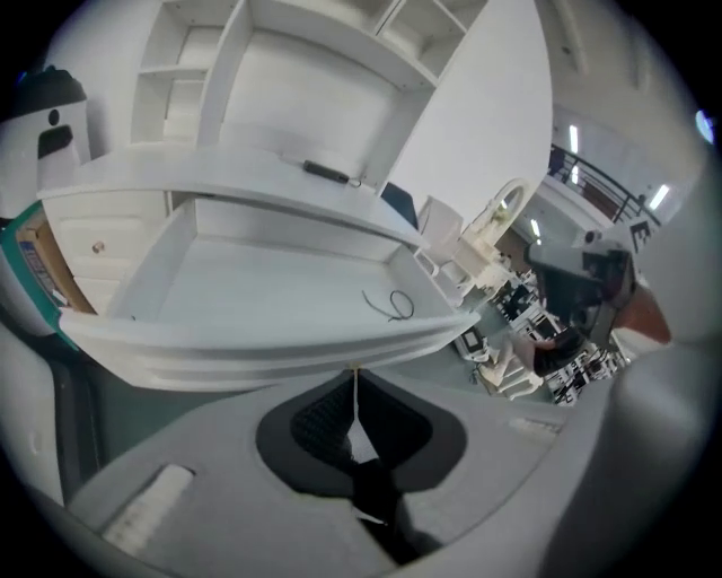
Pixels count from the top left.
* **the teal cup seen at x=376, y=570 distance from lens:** not in frame
